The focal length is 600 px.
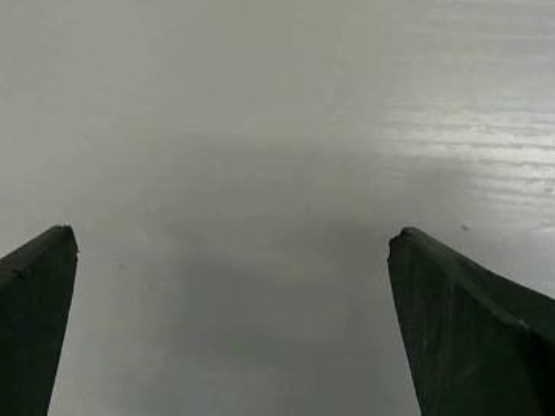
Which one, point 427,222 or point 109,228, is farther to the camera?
point 109,228

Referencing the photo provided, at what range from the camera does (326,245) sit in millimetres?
218

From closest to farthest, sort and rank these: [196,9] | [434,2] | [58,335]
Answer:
1. [58,335]
2. [434,2]
3. [196,9]

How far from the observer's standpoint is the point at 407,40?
0.687 feet

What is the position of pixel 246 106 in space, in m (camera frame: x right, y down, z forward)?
(-0.012, -0.038, 0.224)

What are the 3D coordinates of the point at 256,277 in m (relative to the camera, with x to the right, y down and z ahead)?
(-0.008, 0.025, 0.224)

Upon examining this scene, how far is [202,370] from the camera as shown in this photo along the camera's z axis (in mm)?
230

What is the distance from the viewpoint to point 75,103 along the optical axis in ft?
0.794

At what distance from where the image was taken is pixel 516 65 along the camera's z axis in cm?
20.1

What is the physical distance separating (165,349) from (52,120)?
0.343 ft

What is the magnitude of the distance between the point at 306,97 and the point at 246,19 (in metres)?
0.039

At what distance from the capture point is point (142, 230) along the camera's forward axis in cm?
23.5

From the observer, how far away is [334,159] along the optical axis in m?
0.216

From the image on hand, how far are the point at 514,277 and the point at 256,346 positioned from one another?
0.303 feet

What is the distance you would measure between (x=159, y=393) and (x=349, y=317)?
7.9 cm

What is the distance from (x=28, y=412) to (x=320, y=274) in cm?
12.2

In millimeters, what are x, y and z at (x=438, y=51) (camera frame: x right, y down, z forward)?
(55, -54, 207)

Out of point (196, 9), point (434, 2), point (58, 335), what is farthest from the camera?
point (196, 9)

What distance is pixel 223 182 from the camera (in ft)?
0.744

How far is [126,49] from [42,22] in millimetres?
43

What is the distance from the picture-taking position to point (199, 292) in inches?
9.04

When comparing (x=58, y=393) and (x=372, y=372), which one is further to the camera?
(x=58, y=393)
